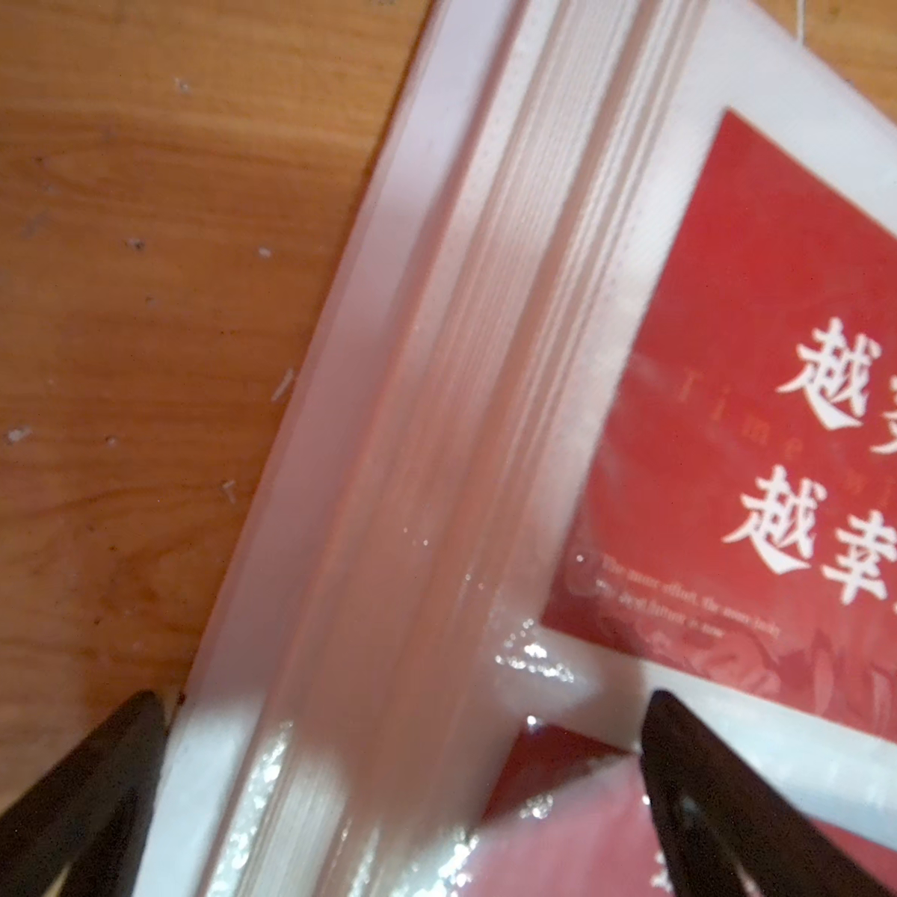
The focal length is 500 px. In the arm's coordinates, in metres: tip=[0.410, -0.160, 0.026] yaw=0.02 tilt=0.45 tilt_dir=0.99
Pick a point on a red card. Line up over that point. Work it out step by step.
Red card: at (842, 531)
Where the gripper would land: (394, 713)
Error right in the picture ≈ 0.097 m
Error up in the picture ≈ 0.030 m
Picture right, in the arm's axes = (cos(yaw), sin(yaw)) = (cos(0.02), sin(0.02)) = (1.000, 0.020)
Picture up, in the arm's axes = (-sin(yaw), cos(yaw)) = (-0.020, 1.000)
Move = error right × picture right + error up × picture up = 0.097 × (1.000, 0.020) + 0.030 × (-0.020, 1.000) = (0.096, 0.032) m
New position = tip + move = (0.410, -0.160) + (0.096, 0.032) = (0.506, -0.128) m
Distance to move = √(0.096² + 0.032²) = 0.101 m
Already lined up (within 0.02 m)? 0.101 ≥ 0.02, so no
